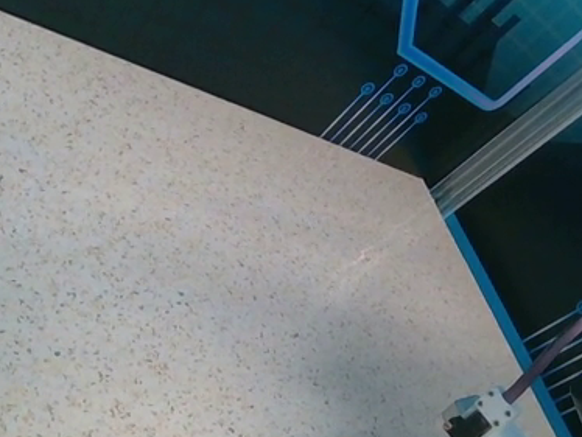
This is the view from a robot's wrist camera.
front-most of point column 578, row 108, point column 271, row 108: Point column 271, row 108.
point column 399, row 69 or point column 529, row 196 in front: Point column 399, row 69.
point-to-point distance point column 578, row 108–point column 192, row 230: 23.3 inches.
range to point column 192, row 230: 19.5 inches.
point column 368, row 411 vs point column 374, row 22 nearer: Point column 368, row 411.
range point column 529, row 196 to point column 368, row 411: 19.5 inches.
